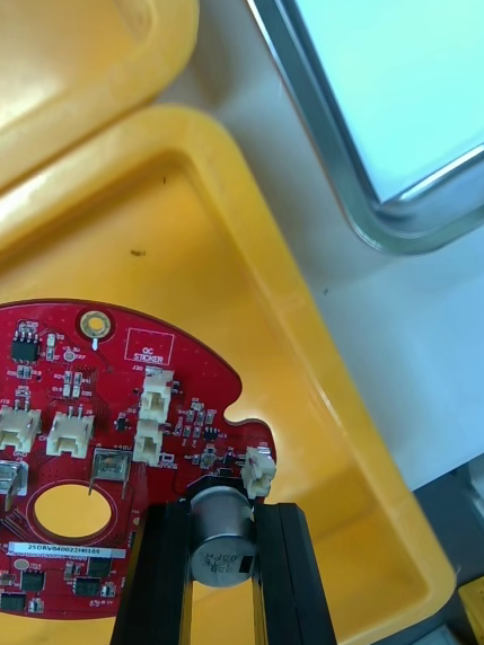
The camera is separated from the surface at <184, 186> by 21.7 centimetres.
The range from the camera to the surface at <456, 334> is 27.7 centimetres.
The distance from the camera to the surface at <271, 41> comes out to 17.9 centimetres.
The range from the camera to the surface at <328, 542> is 31.5 centimetres.
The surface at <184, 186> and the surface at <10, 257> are 9.4 centimetres apart.
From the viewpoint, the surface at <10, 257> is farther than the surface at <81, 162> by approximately 6.9 centimetres.
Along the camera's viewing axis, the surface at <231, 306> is 24.5 centimetres out.
